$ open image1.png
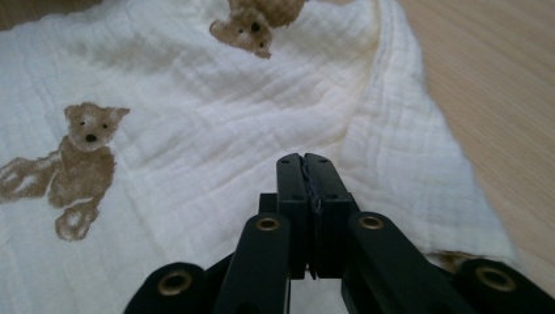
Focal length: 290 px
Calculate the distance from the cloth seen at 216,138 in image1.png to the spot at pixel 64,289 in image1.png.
roughly 9.7 cm
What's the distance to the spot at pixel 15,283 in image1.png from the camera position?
roughly 12.8 cm
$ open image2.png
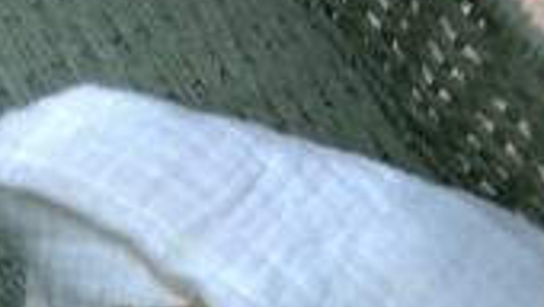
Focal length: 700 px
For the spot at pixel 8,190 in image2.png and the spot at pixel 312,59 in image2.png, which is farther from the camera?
the spot at pixel 312,59 in image2.png
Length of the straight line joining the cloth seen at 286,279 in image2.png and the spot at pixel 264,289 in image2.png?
roughly 0.6 cm
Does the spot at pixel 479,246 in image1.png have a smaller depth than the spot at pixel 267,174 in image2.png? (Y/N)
Y
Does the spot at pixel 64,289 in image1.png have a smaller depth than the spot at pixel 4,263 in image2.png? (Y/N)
Y
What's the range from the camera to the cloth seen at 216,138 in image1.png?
roughly 15.6 cm
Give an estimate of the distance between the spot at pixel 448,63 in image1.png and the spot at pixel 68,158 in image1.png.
roughly 22.6 cm
